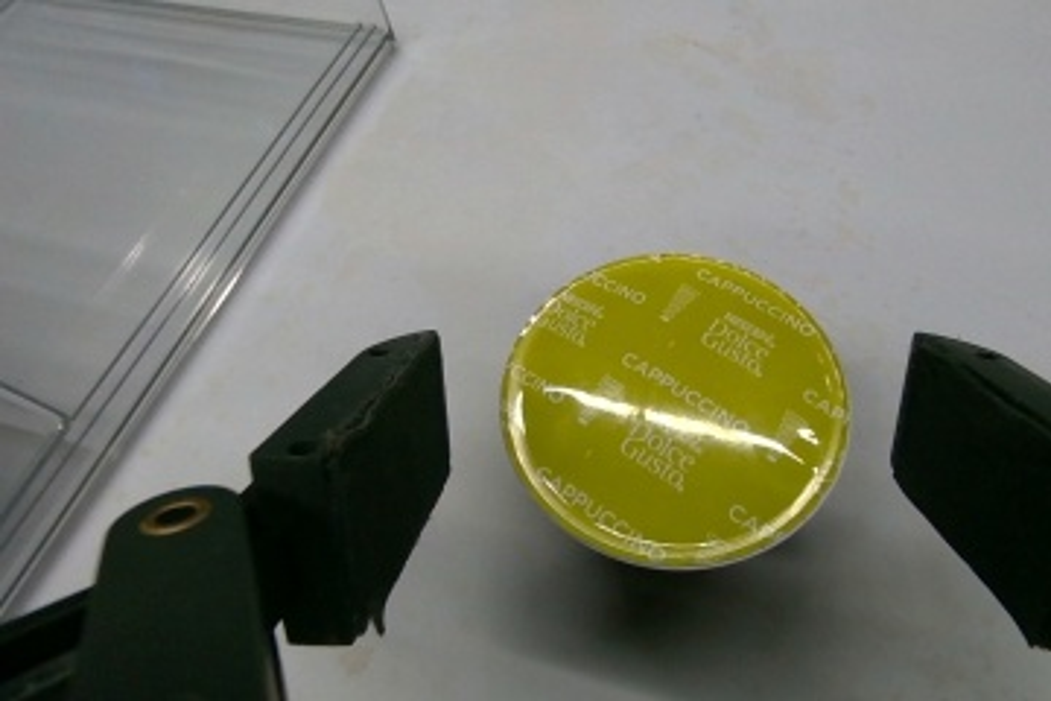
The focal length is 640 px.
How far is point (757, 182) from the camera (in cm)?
17.0
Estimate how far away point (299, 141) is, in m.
0.183
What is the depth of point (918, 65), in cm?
19.2
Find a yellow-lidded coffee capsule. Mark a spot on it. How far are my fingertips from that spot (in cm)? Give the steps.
Where the fingertips would meet: at (668, 387), depth ≈ 11.2 cm
Yellow-lidded coffee capsule: at (675, 410), depth ≈ 9.7 cm
Forward = object depth - fingertip depth = 9.7 - 11.2 = -1.5 cm
Right of the fingertips ≈ 0.0 cm
Down from the fingertips ≈ 0.3 cm
Distance = sqrt(forward^2 + right^2 + down^2) = sqrt((-1.5)^2 + 0.0^2 + 0.3^2) = 1.5 cm
